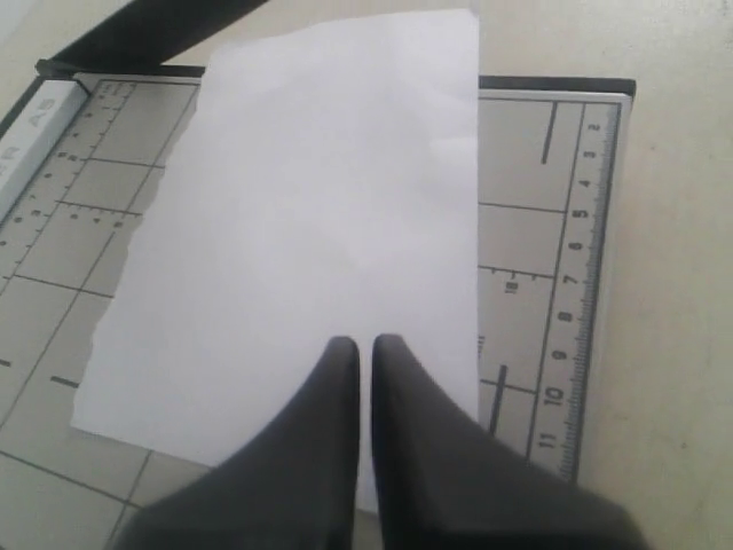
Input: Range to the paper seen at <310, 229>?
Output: Roughly 168 mm.
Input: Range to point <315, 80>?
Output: Roughly 201 mm.
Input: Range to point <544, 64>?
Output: Roughly 228 mm.
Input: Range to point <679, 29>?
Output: Roughly 221 mm.
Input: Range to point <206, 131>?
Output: Roughly 202 mm.
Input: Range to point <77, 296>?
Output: Roughly 178 mm.
